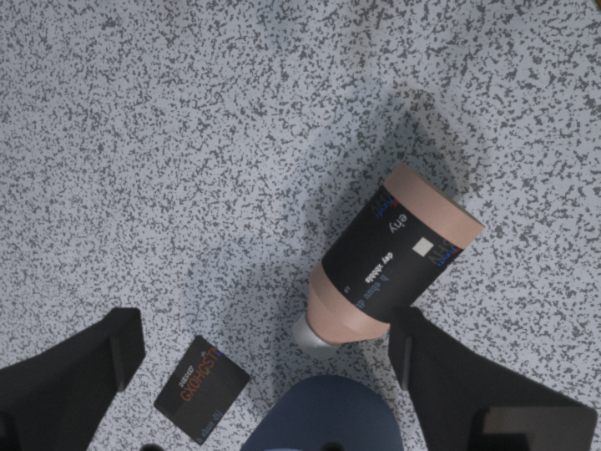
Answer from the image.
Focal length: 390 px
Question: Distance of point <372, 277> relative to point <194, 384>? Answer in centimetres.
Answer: 19.6

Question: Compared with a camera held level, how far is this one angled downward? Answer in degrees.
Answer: 71

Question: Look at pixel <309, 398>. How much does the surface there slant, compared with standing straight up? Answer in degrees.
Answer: 7

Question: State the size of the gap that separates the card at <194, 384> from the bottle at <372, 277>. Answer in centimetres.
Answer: 7.6

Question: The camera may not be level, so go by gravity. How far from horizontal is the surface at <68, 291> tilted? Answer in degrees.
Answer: 0

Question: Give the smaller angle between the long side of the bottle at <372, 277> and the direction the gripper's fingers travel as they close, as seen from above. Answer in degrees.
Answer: 53

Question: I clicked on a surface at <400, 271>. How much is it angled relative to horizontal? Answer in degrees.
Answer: 14

